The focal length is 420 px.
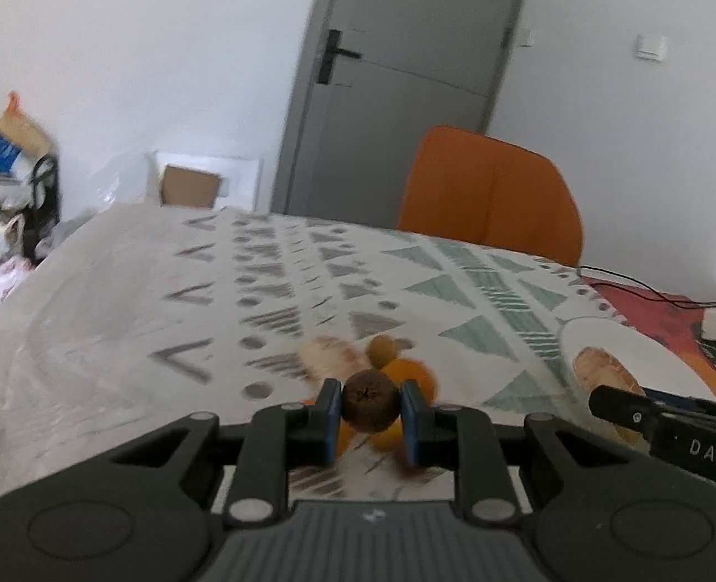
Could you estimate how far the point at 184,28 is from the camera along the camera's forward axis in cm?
129.4

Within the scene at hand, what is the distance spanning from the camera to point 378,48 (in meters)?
1.49

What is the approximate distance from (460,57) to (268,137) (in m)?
0.91

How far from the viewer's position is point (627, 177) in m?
1.00

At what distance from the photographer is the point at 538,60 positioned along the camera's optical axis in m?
1.39

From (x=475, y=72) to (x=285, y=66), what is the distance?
0.84m

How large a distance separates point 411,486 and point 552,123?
150.1 centimetres

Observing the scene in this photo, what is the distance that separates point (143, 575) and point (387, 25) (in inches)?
71.23

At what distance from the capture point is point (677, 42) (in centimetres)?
74.8

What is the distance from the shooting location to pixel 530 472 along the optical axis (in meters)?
0.09

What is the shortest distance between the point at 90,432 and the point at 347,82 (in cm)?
164.7

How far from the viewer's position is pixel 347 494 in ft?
0.69

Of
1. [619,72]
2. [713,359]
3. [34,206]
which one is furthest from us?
[34,206]

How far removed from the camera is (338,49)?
1.46m

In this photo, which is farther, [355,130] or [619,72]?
[355,130]

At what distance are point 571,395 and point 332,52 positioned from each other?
1578 millimetres

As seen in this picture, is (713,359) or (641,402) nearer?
(641,402)

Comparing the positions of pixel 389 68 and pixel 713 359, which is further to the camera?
pixel 389 68

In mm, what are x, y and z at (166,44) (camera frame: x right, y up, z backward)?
(-773, 977, -1309)

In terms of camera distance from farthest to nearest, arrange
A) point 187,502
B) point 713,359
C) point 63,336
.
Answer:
point 713,359, point 63,336, point 187,502

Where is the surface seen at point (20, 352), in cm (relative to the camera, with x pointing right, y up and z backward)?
(-24.1, -4.3, -21.9)

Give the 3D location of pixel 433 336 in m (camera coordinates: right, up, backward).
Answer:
(0.067, -0.041, -0.365)

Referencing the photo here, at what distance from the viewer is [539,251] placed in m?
0.90
